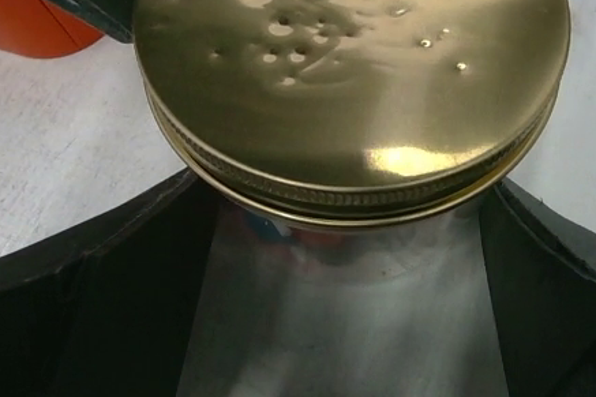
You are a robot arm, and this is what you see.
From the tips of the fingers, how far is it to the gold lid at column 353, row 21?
64 millimeters.
